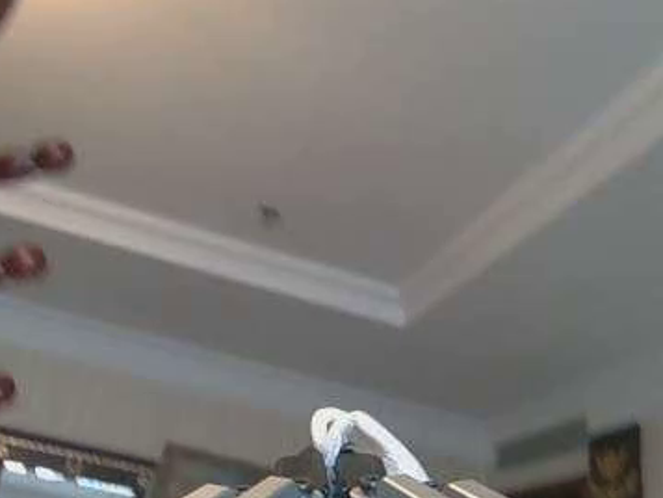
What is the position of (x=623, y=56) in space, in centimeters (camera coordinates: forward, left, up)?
(185.6, -70.6, 46.4)

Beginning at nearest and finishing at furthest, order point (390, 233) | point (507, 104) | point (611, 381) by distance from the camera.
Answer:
point (507, 104) → point (390, 233) → point (611, 381)

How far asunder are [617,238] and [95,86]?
1.664 meters

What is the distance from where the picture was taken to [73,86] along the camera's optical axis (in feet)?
7.211

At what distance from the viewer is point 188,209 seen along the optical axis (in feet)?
9.001

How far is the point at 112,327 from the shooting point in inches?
140.86

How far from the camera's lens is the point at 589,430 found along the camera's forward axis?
3.333m

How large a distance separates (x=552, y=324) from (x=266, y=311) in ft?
3.857

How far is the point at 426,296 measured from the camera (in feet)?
9.525

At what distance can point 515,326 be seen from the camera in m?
2.993

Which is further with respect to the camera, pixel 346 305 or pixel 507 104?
pixel 346 305

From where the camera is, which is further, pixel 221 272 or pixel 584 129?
pixel 221 272

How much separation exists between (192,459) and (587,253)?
2.104 meters

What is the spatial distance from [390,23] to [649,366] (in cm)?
199.2

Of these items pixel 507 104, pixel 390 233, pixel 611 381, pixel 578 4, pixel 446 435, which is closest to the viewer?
pixel 578 4

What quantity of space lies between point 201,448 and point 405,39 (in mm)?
2396

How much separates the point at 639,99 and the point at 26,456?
2852 mm

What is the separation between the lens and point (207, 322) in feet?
11.077

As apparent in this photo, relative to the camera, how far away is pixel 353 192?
2507 millimetres

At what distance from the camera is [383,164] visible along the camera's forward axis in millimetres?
2350

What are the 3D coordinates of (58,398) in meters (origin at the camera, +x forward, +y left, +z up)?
(3.406, 1.314, -0.720)

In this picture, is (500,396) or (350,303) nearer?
(350,303)

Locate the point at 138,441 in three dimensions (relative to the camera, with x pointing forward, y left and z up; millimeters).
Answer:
(3454, 939, -936)
